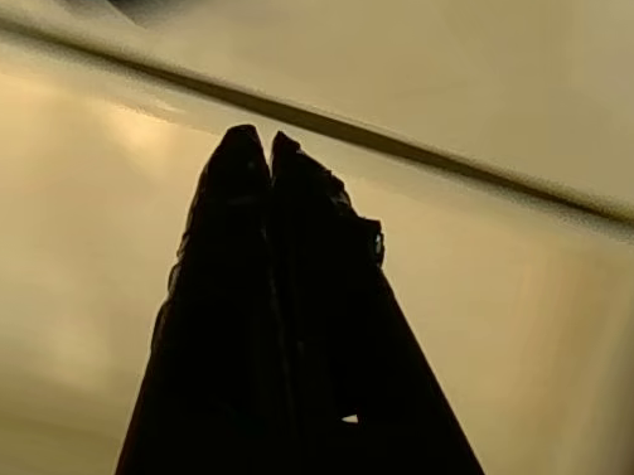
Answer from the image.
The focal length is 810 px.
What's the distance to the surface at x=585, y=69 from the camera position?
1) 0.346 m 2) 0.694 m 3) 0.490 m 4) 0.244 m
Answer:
1
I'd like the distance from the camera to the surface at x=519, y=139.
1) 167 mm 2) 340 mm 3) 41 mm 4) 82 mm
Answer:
2
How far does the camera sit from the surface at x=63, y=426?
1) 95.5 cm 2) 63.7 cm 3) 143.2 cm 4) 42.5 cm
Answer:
4
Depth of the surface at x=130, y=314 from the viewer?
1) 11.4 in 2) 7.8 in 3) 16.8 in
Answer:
3
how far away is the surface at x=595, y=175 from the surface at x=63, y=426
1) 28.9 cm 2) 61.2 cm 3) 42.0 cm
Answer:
1
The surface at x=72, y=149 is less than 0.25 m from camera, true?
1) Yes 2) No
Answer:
2
